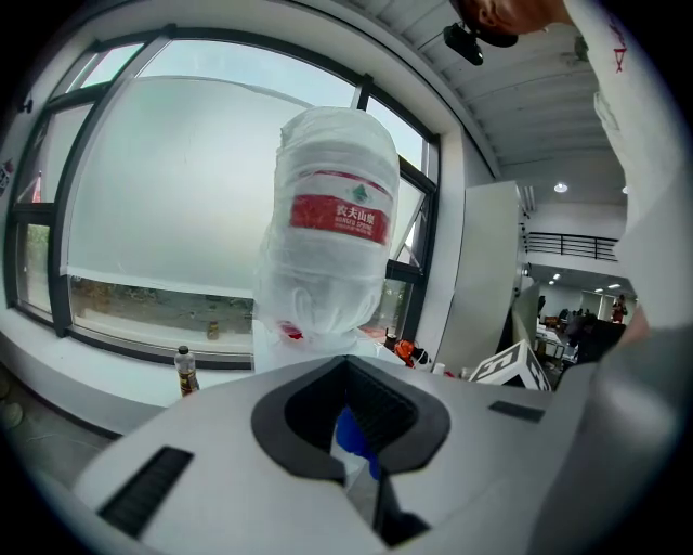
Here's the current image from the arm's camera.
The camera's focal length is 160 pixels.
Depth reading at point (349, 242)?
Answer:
Around 25.0 cm.
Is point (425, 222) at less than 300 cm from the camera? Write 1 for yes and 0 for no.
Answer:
1
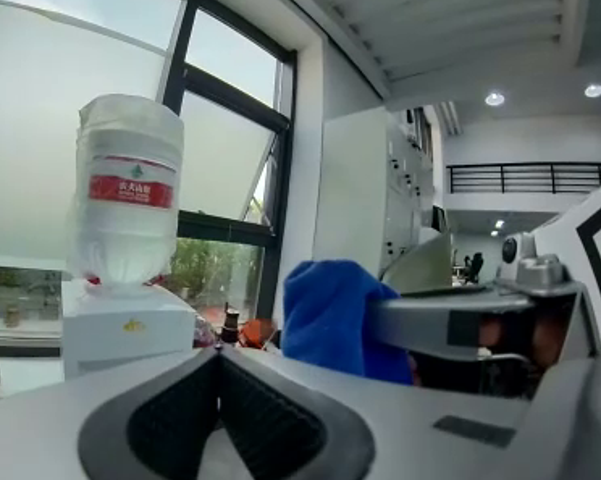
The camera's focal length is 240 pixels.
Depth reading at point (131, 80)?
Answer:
Around 88.5 cm.
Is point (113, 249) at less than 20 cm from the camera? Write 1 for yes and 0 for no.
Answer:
0
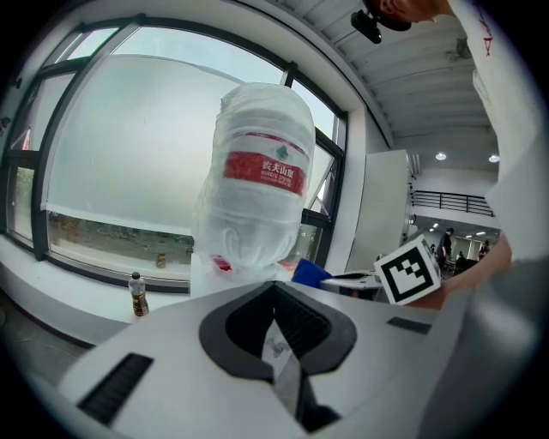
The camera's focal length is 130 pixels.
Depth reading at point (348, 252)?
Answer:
Around 116.8 cm.
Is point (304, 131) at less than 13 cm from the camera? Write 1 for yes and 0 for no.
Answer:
0
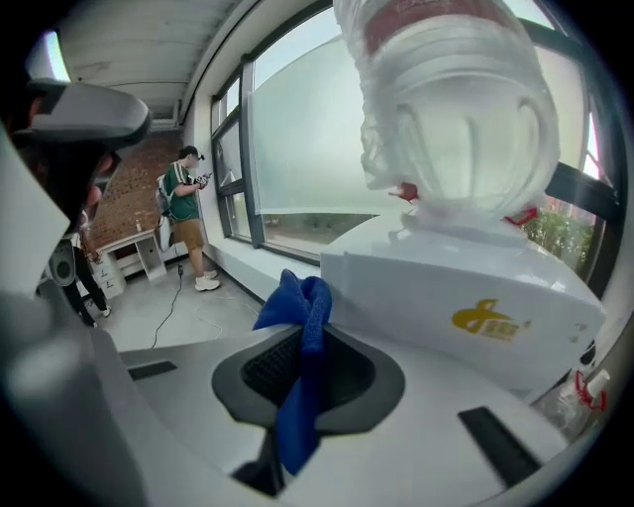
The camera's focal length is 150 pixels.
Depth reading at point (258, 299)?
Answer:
Around 134.6 cm.
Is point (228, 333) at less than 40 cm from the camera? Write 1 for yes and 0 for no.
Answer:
0
